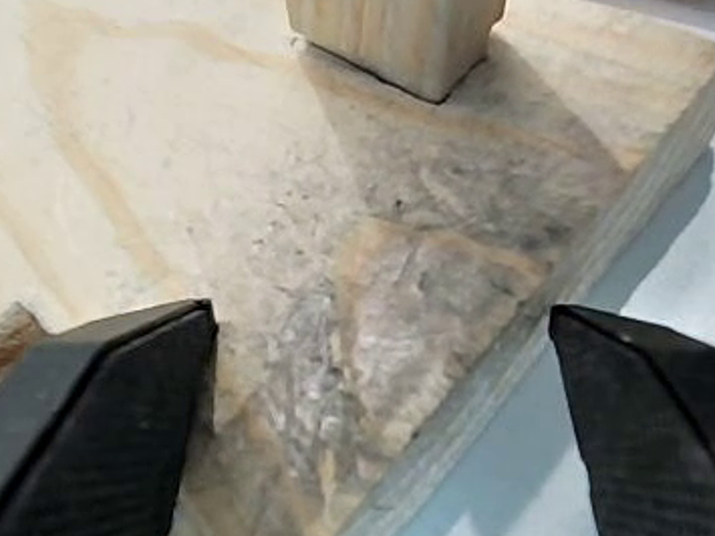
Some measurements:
1. I want to know how far the surface at 623,119 is from the camera.
A) 3cm
B) 2cm
C) 6cm
D) 11cm
D
2. Depth to the seat board at 83,138, please.
A) 13cm
B) 26cm
A
3. Checking: how far is the surface at 278,170 from my camera right now?
A) 19cm
B) 50cm
C) 30cm
D) 11cm
D
4. i need the depth for the surface at 393,464
A) 3cm
B) 1cm
C) 5cm
D) 8cm
D
5. Given the surface at 621,256 and the surface at 532,234, return the one farther from the camera.
A) the surface at 532,234
B) the surface at 621,256
B
6. From where this photo was taken, how far away is the surface at 510,192?
A) 19cm
B) 34cm
C) 10cm
C
7. Compute the depth of the surface at 383,289 in camera coordinates.
A) 6cm
B) 15cm
C) 10cm
C
8. how far between the seat board at 83,138 and the surface at 383,289
A) 8cm
B) 4cm
C) 2cm
A
